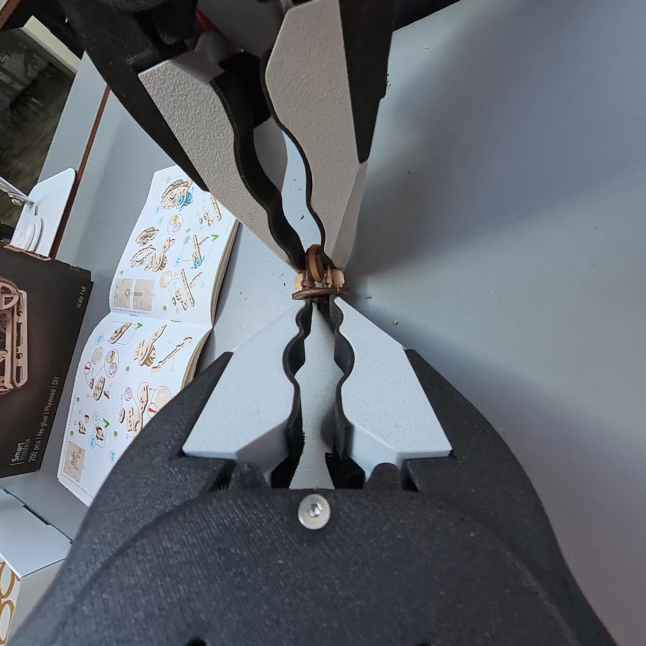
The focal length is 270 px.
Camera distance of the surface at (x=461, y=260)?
13.2 cm

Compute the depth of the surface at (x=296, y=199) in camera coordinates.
18.8 cm

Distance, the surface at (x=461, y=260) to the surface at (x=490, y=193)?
3.6 cm

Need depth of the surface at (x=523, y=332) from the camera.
11.4 cm

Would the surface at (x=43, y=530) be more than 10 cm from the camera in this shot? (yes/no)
yes

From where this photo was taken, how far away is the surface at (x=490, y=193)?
13.3 cm

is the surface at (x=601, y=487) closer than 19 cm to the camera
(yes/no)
yes

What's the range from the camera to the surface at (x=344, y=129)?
8.9 cm

